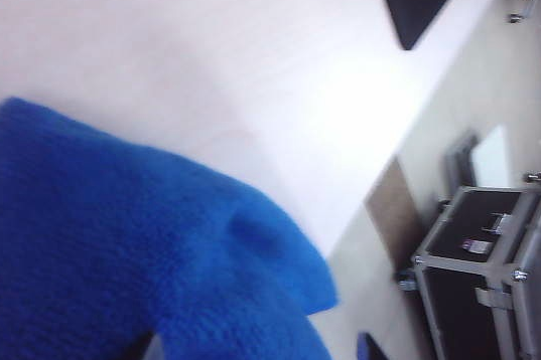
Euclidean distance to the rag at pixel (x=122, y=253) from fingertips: 4.9cm.
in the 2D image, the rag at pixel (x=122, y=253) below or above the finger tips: Above.
